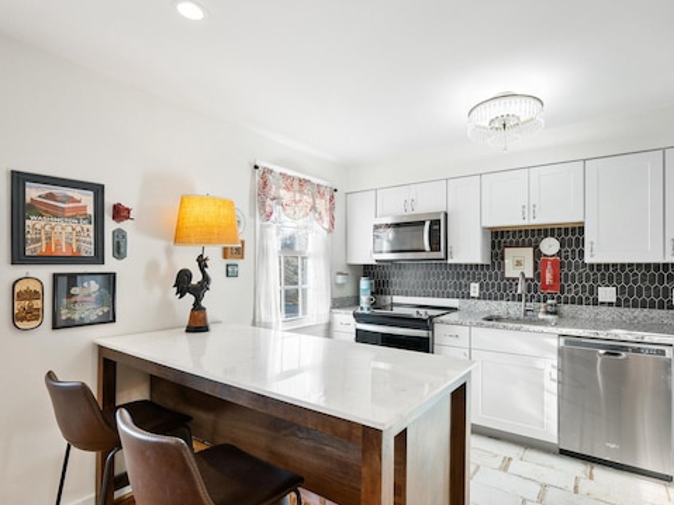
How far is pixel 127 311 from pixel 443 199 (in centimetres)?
264

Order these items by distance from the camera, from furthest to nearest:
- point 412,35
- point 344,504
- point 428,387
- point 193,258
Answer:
point 193,258, point 412,35, point 344,504, point 428,387

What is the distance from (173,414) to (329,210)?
2.39 m

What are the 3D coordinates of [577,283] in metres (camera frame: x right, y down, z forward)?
(2.01, 0.26, 2.98)

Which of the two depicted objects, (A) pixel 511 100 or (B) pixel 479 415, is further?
(B) pixel 479 415

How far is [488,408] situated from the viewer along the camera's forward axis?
283 cm

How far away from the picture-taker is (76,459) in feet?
7.13

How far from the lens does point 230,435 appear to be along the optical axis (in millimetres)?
2031

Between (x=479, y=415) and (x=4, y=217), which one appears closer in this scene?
(x=4, y=217)

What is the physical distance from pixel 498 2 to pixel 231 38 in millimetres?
1244

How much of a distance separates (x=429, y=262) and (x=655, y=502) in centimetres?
234

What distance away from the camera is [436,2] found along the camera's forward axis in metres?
1.60

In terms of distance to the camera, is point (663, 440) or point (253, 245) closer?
point (663, 440)

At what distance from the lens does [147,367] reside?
190cm

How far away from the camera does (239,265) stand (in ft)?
9.78

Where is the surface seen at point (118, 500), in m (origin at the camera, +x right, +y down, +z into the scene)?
(-1.23, 1.42, 2.26)

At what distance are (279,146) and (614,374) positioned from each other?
120 inches

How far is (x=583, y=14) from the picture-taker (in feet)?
5.24

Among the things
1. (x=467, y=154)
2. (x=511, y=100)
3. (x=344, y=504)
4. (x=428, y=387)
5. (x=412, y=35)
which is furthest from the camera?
(x=467, y=154)

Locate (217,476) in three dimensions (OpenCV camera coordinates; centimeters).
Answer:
(-41, 78, 135)

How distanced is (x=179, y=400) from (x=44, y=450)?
63 cm

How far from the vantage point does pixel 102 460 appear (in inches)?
86.7

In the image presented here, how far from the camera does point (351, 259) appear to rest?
413 centimetres
